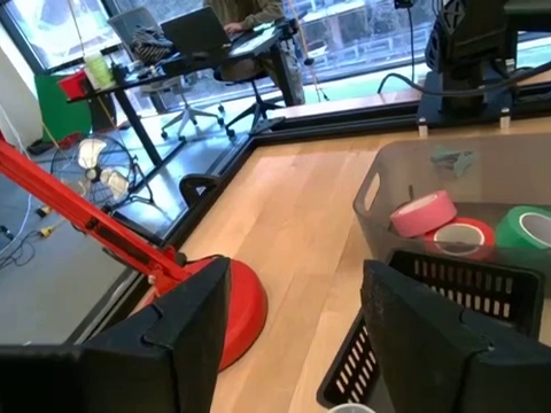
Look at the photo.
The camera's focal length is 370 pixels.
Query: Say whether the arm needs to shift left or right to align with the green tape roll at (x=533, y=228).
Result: right
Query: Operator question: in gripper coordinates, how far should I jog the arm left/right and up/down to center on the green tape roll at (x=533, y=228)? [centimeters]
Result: right 22.9; down 7.0
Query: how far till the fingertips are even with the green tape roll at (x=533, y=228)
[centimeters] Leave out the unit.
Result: 20.1
